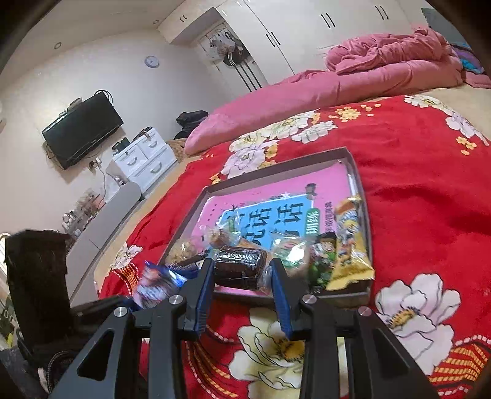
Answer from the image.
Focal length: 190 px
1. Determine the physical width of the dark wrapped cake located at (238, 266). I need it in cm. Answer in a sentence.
The breadth of the dark wrapped cake located at (238, 266) is about 2.9 centimetres.
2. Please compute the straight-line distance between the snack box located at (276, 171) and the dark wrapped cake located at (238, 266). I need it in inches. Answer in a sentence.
The direct distance between the snack box located at (276, 171) and the dark wrapped cake located at (238, 266) works out to 10.0 inches.
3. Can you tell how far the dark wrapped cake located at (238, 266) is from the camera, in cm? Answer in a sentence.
The z-distance from the camera to the dark wrapped cake located at (238, 266) is 10.7 centimetres.
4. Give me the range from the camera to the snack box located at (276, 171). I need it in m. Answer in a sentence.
From the viewpoint of this photo, the snack box located at (276, 171) is 0.329 metres away.
